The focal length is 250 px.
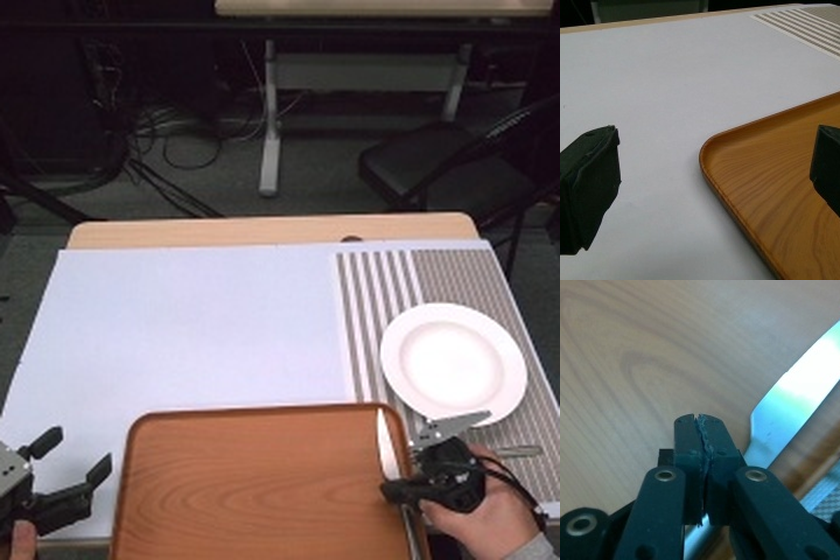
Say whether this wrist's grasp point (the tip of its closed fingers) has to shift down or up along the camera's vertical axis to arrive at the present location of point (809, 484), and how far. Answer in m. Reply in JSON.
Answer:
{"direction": "down", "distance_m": 0.021}

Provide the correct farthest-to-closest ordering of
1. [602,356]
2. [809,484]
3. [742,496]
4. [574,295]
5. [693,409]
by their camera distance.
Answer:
1. [574,295]
2. [602,356]
3. [693,409]
4. [809,484]
5. [742,496]

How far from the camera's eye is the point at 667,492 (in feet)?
0.20

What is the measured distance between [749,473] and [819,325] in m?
0.09

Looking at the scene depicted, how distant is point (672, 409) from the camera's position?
13.5cm

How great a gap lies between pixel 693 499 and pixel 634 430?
0.233 ft

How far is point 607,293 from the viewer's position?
168 mm

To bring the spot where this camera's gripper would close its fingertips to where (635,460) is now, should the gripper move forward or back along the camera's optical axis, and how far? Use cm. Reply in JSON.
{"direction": "forward", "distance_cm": 1.9}

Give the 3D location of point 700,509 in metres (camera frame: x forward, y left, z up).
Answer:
(0.078, 0.000, -0.028)

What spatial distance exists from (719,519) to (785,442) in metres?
0.05

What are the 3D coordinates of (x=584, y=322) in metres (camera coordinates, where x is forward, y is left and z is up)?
(0.166, 0.079, 0.067)

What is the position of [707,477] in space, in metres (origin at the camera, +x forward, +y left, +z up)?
(0.078, -0.002, -0.018)

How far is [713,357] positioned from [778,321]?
0.04 metres

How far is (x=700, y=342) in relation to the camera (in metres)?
0.14

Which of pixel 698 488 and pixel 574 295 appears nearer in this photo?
pixel 698 488

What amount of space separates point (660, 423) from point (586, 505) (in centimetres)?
6.1

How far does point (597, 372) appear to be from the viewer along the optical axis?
0.15 meters

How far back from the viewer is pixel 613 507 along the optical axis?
0.420ft

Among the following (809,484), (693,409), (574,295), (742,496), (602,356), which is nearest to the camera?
(742,496)

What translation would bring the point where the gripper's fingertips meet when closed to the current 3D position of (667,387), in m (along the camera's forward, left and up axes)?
(0.026, 0.015, 0.024)

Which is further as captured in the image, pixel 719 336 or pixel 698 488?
pixel 719 336

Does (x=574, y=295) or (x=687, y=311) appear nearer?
(x=687, y=311)

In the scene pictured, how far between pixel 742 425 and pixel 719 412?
13mm

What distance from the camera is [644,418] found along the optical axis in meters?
0.14

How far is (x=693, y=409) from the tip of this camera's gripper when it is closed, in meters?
0.02

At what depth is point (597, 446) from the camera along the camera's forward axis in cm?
13.9

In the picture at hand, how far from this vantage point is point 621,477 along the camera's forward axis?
0.431 feet
